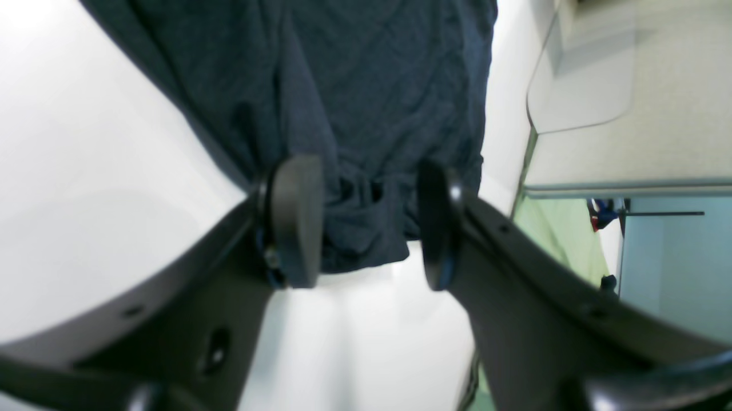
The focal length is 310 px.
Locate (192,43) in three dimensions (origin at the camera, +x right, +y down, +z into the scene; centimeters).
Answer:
(-7.7, -7.3, 13.9)

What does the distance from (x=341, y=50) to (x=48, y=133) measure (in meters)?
0.15

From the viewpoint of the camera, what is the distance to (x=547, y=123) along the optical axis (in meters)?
0.46

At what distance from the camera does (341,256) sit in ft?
0.64

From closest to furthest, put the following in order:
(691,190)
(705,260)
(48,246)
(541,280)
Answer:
(541,280) → (48,246) → (691,190) → (705,260)

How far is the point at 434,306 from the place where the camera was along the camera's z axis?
28.4 cm

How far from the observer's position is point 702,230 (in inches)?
41.95

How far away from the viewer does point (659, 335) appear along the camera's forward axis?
47 mm

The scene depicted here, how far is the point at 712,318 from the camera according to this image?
3.131 ft

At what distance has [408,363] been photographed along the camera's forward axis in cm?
25.9

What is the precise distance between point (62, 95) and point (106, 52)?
0.02m

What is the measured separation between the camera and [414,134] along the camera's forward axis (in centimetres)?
25.3

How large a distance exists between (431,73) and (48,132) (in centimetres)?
24.8

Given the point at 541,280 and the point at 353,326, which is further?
the point at 353,326

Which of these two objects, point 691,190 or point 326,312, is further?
point 691,190

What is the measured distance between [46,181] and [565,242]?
687 mm

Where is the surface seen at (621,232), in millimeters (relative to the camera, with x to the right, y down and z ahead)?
(928, 95, 1129)

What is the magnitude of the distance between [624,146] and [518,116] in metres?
0.12

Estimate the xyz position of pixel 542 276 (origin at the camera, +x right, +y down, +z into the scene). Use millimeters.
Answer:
(35, 14, 63)

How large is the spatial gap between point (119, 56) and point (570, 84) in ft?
1.85

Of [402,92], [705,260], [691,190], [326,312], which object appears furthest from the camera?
[705,260]

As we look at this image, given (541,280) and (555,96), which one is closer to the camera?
(541,280)

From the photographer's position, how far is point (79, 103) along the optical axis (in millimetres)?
114
